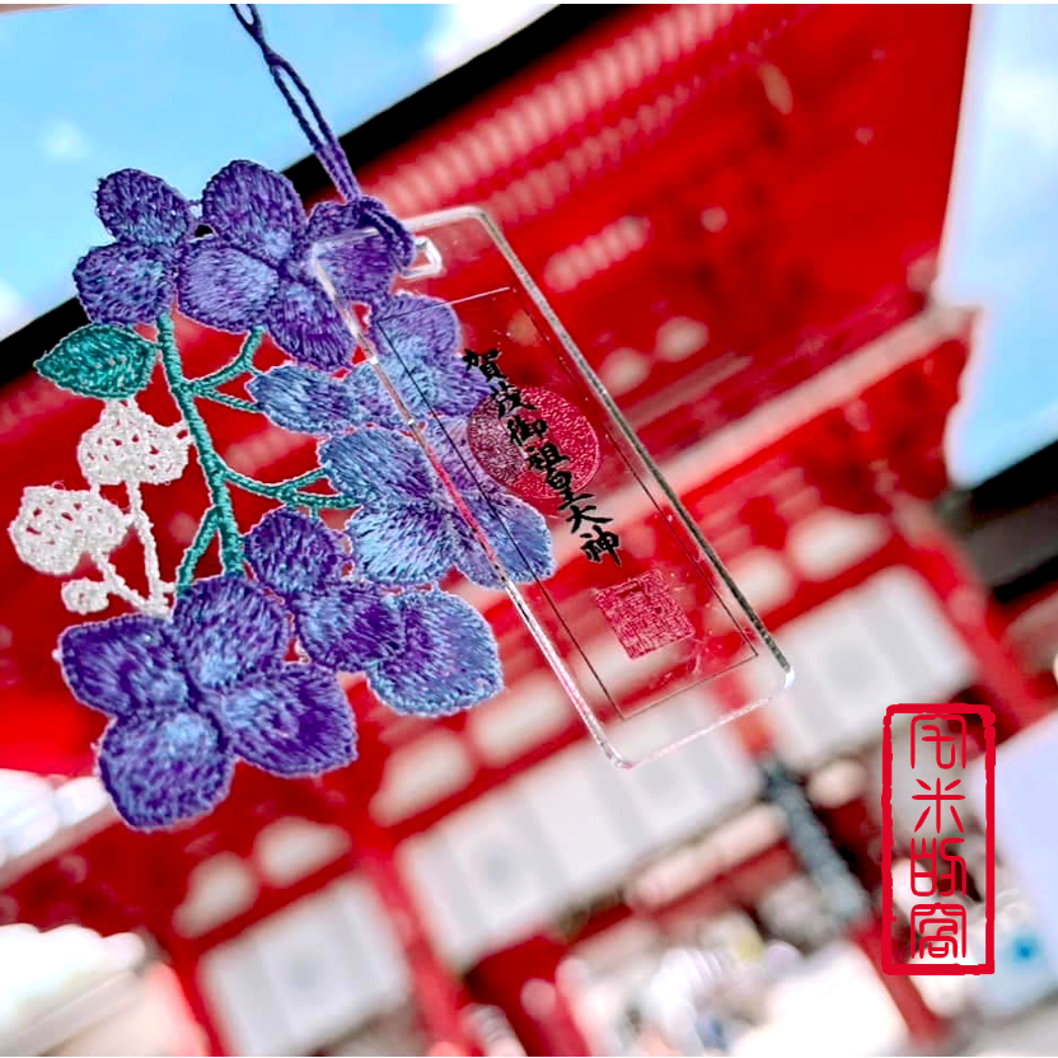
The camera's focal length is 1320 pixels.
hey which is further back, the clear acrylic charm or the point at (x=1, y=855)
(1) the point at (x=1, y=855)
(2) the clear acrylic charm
1
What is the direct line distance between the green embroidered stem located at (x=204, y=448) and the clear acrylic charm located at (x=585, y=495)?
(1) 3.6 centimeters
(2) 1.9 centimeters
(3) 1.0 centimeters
1
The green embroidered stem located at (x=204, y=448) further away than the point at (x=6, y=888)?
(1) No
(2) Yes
1
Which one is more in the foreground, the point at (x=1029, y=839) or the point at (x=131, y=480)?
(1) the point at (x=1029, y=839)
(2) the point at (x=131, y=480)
2
